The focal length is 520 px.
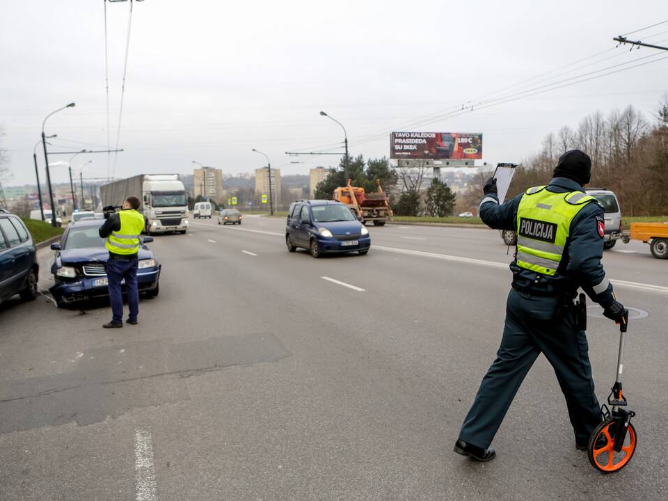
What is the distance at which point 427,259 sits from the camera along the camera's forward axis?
14.1 m

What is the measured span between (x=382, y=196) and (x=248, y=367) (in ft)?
105

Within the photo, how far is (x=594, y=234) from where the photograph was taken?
2.84 metres

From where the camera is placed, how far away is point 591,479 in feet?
9.86

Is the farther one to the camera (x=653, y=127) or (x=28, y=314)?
(x=653, y=127)

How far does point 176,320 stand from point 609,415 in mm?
6060

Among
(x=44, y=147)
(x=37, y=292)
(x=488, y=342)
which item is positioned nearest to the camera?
(x=488, y=342)

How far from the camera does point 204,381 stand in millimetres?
4944

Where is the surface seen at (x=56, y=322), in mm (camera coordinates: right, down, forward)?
(-4171, 1081, 7836)

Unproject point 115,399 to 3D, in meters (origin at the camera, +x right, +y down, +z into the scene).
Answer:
(-1.91, 1.30, 4.57)

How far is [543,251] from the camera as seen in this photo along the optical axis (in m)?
3.03

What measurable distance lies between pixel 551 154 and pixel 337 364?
3010 inches

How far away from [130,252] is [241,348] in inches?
97.0

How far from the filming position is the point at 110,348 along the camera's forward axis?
6.20 m

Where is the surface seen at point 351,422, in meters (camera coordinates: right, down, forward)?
(0.13, 1.29, 3.90)

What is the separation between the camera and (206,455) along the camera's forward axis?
11.4 ft

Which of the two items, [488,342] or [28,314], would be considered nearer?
[488,342]

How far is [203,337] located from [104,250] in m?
3.71

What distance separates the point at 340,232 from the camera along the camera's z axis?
591 inches

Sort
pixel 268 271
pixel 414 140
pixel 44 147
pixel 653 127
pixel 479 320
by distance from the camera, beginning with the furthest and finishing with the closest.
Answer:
1. pixel 414 140
2. pixel 653 127
3. pixel 44 147
4. pixel 268 271
5. pixel 479 320

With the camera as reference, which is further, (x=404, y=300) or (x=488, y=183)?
(x=404, y=300)

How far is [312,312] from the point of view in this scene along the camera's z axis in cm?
783

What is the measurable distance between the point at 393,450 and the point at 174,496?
1.39m
